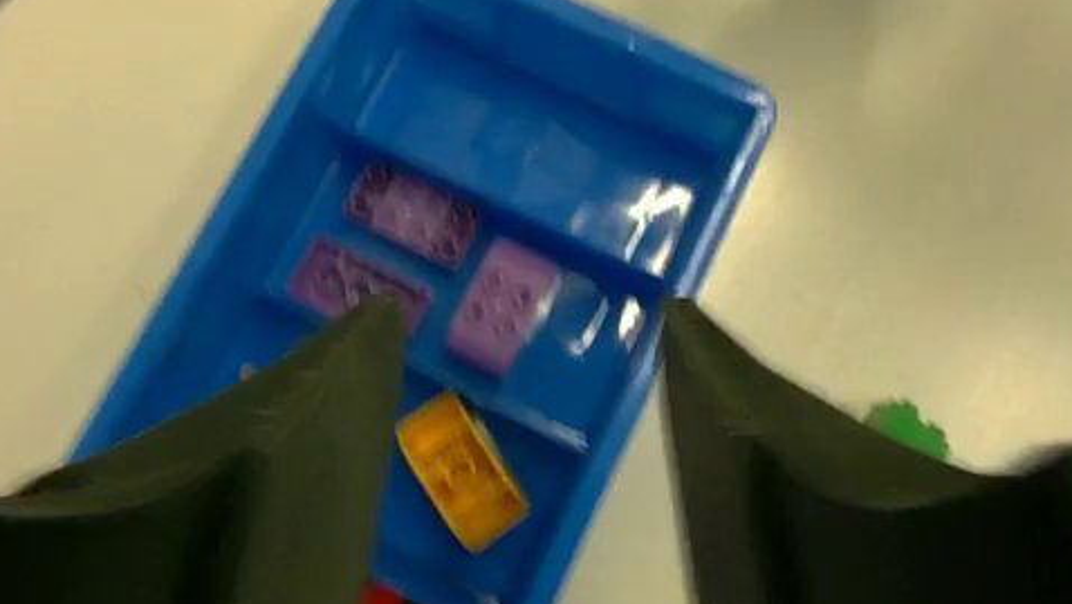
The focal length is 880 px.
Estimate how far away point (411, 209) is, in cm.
43.2
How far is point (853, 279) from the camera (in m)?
0.448
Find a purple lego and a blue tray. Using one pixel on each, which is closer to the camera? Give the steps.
Purple lego: pixel (507, 295), depth ≈ 40.3 cm
Blue tray: pixel (604, 149), depth ≈ 45.6 cm
Comparison: 40.3 < 45.6
Closer to the camera: purple lego
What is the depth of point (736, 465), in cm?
10.0
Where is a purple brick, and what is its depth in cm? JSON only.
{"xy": [335, 277], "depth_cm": 42.5}
